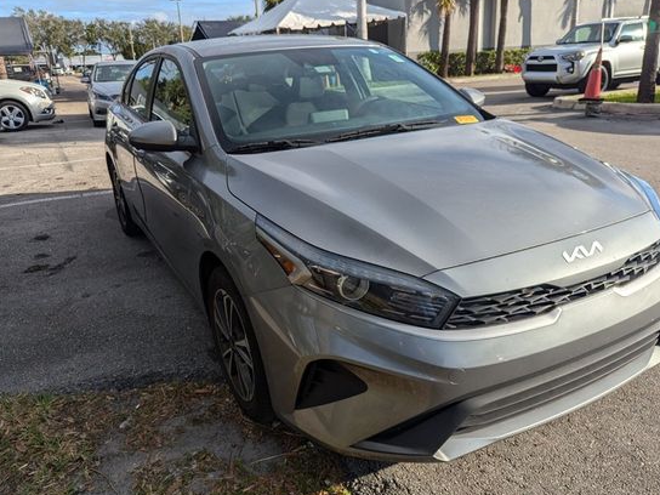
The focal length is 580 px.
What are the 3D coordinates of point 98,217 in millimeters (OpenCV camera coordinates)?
(-2404, -310, 6123)

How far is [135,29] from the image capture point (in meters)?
14.6

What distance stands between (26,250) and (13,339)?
1.88 metres

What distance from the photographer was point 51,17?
24.6 m

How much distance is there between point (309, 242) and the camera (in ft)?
6.59

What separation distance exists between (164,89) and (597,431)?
3.06 meters

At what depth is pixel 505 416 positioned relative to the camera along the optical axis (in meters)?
1.94

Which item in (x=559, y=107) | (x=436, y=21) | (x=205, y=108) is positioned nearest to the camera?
(x=205, y=108)

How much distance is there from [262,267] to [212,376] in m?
1.14

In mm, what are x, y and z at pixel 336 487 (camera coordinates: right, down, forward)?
(26, 917, 2252)

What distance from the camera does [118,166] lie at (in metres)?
4.92

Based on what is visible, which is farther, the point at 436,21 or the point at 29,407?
the point at 436,21

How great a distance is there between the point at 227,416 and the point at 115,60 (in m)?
16.4

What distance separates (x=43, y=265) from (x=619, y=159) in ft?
21.4

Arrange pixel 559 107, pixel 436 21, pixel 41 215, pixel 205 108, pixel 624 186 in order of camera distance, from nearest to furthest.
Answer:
1. pixel 624 186
2. pixel 205 108
3. pixel 41 215
4. pixel 559 107
5. pixel 436 21

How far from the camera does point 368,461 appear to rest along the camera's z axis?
238 centimetres

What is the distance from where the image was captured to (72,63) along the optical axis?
36046mm

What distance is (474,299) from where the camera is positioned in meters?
1.81

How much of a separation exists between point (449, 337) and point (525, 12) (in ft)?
99.9

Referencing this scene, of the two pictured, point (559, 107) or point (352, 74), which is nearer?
point (352, 74)

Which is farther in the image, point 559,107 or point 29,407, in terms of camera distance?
point 559,107

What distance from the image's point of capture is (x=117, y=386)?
3012mm

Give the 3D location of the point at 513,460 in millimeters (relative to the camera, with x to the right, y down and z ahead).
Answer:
(739, 856, 2352)
